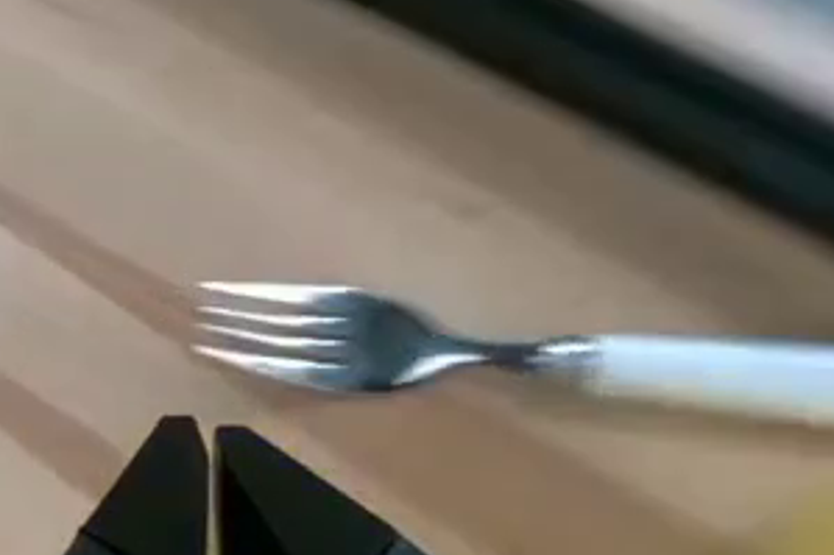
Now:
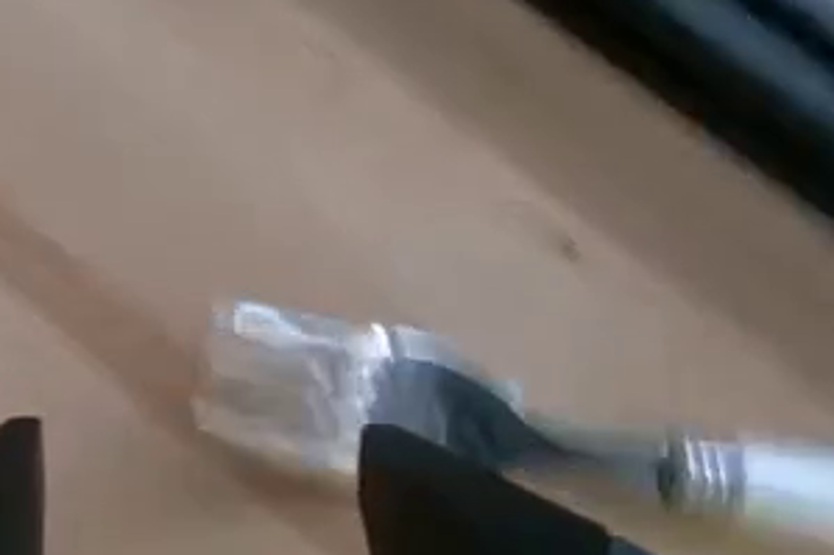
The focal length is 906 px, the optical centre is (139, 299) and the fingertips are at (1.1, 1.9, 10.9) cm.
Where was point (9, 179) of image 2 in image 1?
[89, 217]
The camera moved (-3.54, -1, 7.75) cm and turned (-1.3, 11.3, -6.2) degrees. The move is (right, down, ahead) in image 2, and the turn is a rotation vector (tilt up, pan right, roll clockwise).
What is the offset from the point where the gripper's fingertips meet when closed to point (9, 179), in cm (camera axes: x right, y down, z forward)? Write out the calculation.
In image 1: (89, 217)
Lens distortion: small
With the camera's turn undone = (89, 217) rotated by (1.3, -11.3, 6.2) degrees = (-84, 178)
Disparity in x = -84 - 9 = -93 px
Pixels from centre = -84 - 139 = -223 px
Depth = (focal length * move right - pixels from centre * move ahead) / disparity = (906 * (-3.54) - (-223) * 7.75) / (-93) = (-3207.24 - (-1728.25)) / (-93) = -1478.99 / (-93) = 15.9 cm
Right of the camera = (x - centre x) * depth / focal length = (9 - 139) * 15.9 / 906 = -2.3 cm
Down from the camera = (y - centre y) * depth / focal length = (179 - 299) * 15.9 / 906 = -2.1 cm
From the fingertips = (right, down, depth) - fingertips = (-2.3, -2.1, 15.9) - (1.1, 1.9, 10.9) = (-3.4, -4.0, 5.0) cm
Would the fingertips close on that exact spot? no
